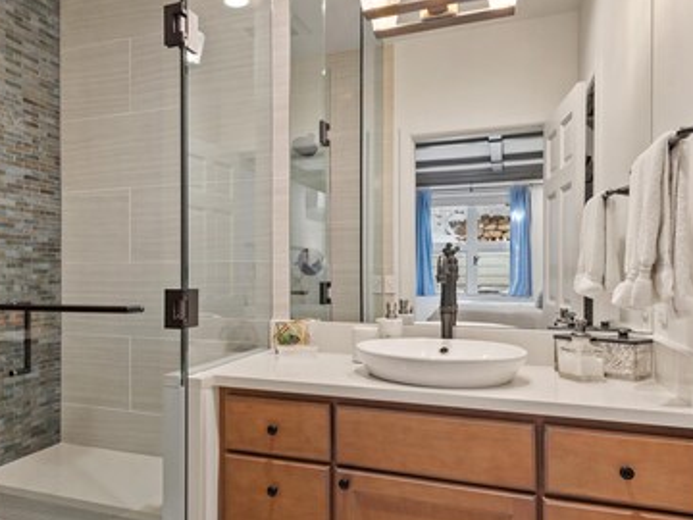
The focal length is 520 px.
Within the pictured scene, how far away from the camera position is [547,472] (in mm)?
1251

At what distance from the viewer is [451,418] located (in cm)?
131

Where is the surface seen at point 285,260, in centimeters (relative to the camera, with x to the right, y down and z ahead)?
(-25, 0, 204)

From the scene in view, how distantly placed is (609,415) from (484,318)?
0.66 meters

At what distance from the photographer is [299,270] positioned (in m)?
2.05

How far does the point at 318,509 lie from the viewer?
4.51 ft

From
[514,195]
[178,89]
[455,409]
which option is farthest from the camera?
[514,195]

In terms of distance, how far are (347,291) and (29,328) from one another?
1.14 meters

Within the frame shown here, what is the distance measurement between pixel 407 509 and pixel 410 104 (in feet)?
4.27

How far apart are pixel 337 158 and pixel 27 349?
52.1 inches

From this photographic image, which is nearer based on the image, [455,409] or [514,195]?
[455,409]

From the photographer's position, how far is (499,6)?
6.08 ft

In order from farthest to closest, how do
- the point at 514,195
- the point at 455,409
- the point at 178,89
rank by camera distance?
the point at 514,195, the point at 178,89, the point at 455,409

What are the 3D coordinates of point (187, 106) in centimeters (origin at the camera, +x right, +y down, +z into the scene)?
(-49, -46, 153)

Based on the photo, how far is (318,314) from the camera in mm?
2033

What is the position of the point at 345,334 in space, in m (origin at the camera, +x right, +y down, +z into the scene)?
(-0.02, 0.28, 1.97)

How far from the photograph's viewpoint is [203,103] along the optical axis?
64.1 inches

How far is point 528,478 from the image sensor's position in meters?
1.26

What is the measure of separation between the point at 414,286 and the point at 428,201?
0.30 metres

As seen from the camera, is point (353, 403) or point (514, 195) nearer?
point (353, 403)

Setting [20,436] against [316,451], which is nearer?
[316,451]

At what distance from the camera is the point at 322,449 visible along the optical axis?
1.38m

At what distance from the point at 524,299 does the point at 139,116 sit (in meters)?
1.41
